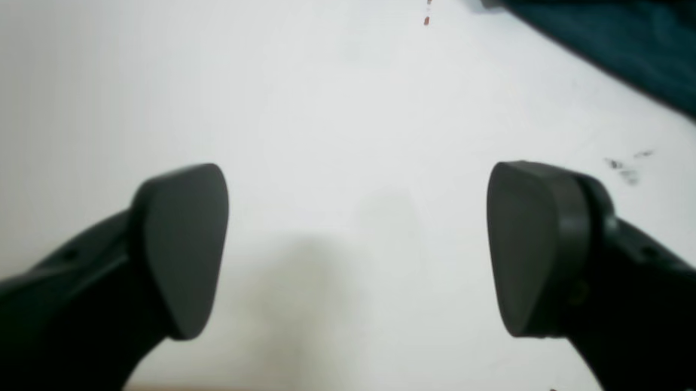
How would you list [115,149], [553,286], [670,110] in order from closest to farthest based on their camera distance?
[553,286], [670,110], [115,149]

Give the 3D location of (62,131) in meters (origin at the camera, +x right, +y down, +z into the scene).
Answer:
(-0.167, -0.037, 0.249)

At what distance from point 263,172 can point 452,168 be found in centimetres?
9.2

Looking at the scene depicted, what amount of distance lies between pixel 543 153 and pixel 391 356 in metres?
0.107

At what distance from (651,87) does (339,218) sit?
0.145 m

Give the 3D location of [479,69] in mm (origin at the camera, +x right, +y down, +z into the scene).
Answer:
(62, -59, 193)

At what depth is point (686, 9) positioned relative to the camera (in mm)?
173

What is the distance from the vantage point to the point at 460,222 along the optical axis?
173mm

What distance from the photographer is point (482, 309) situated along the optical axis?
15.9 centimetres

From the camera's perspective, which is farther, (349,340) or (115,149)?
(115,149)

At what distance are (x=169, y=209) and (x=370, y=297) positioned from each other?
4.32 inches

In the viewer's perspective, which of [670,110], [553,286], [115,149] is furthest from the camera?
[115,149]

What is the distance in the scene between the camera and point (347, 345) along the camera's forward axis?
169 millimetres

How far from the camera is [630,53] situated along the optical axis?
17.3 cm

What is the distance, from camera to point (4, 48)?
0.274m

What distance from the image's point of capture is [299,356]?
17.2cm

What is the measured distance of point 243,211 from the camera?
0.201 metres

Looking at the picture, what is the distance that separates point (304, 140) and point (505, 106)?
9.6cm

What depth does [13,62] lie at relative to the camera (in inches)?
10.63

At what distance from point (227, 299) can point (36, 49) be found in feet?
0.705

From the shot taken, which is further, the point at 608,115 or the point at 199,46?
the point at 199,46

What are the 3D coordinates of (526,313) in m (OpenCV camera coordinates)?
(0.035, 0.023, 0.076)

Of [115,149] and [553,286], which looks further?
[115,149]
